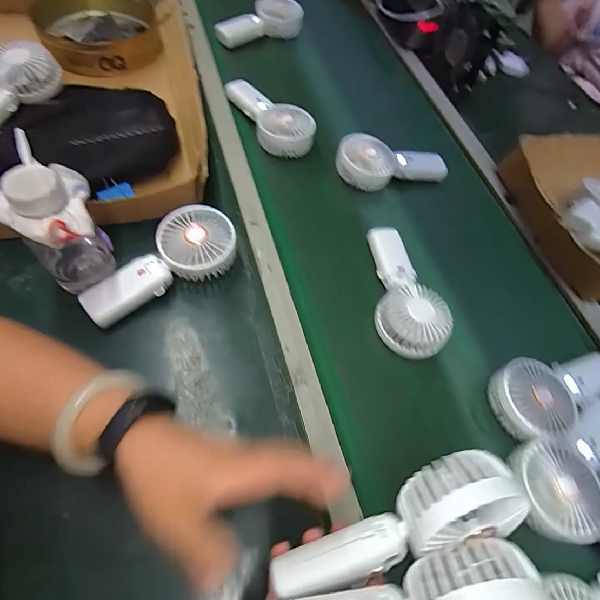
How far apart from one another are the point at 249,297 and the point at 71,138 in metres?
0.294

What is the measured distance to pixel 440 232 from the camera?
2.127 ft

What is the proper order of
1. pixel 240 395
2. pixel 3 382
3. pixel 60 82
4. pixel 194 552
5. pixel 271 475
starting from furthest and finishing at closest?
pixel 60 82 > pixel 240 395 > pixel 3 382 > pixel 271 475 > pixel 194 552

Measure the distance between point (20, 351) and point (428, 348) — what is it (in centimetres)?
40.4

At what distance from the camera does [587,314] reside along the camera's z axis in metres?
0.549

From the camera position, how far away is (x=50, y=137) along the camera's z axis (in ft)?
1.501

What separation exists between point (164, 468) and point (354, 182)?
470mm

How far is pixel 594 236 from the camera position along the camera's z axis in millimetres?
557

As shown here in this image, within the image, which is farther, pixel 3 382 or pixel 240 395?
pixel 240 395

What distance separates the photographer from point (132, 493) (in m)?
0.240

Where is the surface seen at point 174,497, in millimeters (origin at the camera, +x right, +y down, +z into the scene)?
(-81, 127, 240)

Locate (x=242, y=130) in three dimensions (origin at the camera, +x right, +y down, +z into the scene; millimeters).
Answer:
(-97, -288, 630)

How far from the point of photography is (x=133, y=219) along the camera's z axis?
463 mm

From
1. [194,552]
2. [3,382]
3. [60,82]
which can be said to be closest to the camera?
[194,552]

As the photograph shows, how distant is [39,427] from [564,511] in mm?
471

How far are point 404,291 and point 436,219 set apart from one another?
247 mm

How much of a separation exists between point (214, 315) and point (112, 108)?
1.014ft

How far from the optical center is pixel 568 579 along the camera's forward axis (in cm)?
33.6

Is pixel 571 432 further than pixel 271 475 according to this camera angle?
Yes

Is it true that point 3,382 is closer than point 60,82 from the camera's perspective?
Yes

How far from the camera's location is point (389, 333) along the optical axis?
0.443 meters

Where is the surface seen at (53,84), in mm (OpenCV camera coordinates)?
(-350, -306, 529)

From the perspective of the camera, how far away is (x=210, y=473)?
0.250 metres
